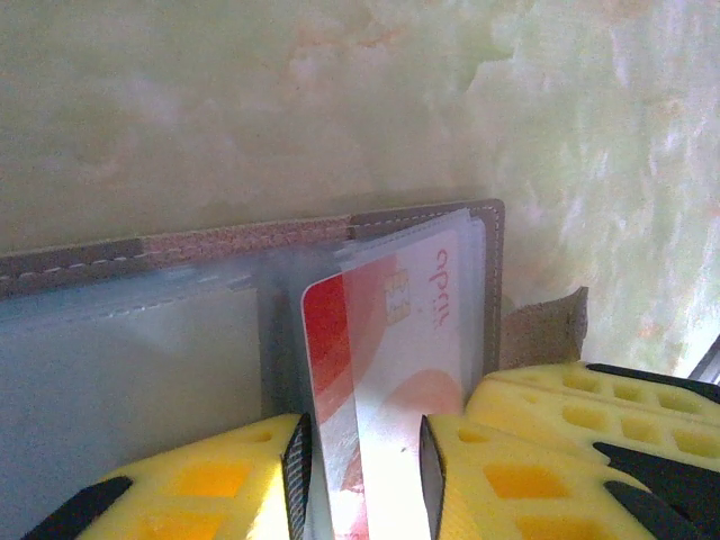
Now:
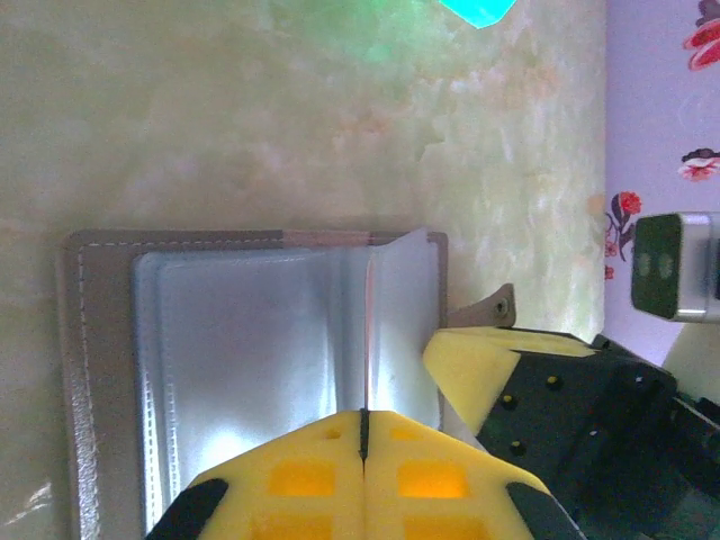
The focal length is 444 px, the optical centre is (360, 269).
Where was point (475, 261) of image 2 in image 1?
[560, 235]
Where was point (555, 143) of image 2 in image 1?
[698, 50]
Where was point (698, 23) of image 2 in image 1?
out of view
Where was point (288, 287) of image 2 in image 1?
[179, 336]
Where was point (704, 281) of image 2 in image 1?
out of view
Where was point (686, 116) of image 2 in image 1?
out of view
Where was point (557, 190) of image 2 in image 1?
[696, 121]
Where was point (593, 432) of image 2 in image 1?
out of view
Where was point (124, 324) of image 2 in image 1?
out of view
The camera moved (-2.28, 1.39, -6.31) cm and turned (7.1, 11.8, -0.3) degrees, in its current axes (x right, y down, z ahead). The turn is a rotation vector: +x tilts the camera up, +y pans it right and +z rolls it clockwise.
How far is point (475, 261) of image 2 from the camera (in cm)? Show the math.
In image 1: (560, 235)
Lens distortion: small
Corrected for the turn = (560, 235) rotated by (-7.1, -11.8, 0.3) degrees = (458, 291)
Disparity in y = 291 − 261 = 30 px
Pixels from centre = 291 − 269 = 22 px
Depth = (focal length × move down − pixels from centre × move ahead) / disparity = (444 × 1.39 − 22 × (-6.31)) / 30 = (617.16 − (-138.82)) / 30 = 755.98 / 30 = 25.2 cm
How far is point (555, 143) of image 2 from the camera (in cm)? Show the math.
In image 1: (698, 50)
Lens distortion: small
Corrected for the turn = (698, 50) rotated by (-7.1, -11.8, 0.3) degrees = (561, 137)
Disparity in x = 561 − 555 = 6 px, too small to triangulate
Estimated depth ≈ 36.1 cm
